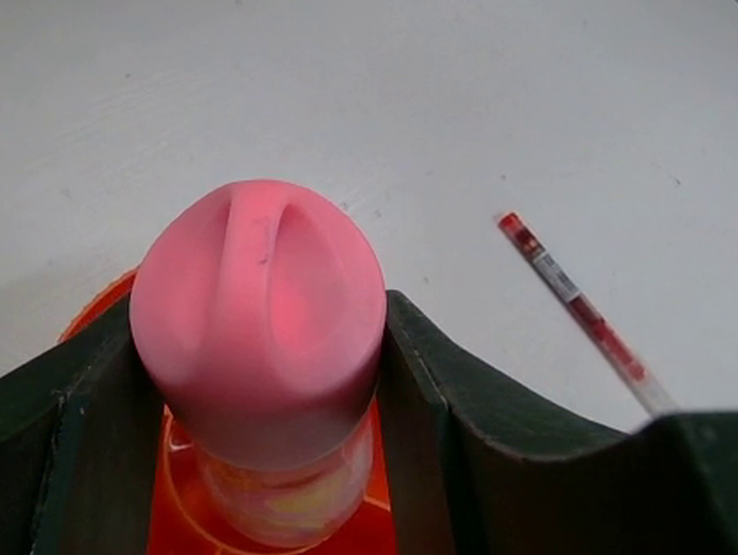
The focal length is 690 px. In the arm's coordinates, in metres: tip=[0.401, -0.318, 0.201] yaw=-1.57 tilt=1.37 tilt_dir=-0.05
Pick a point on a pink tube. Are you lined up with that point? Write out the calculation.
Pink tube: pixel (255, 304)
Going straight down, the gripper lands at: (274, 301)
Offset right in the image ≈ -0.009 m
Offset up in the image ≈ -0.014 m
Image right, in the arm's axes = (cos(yaw), sin(yaw)) = (cos(-1.57), sin(-1.57)) = (0.001, -1.000)
Image up, in the arm's axes = (-sin(yaw), cos(yaw)) = (1.000, 0.001)
Move = offset right * image right + offset up * image up = -0.009 * (0.001, -1.000) + (-0.014) * (1.000, 0.001) = (-0.014, 0.009) m
Target = tip + move = (0.401, -0.318) + (-0.014, 0.009) = (0.387, -0.309) m
Length of the move = sqrt((-0.014)^2 + 0.009^2) = 0.017 m
Lined up (within 0.02 m)? 0.017 < 0.02, so yes
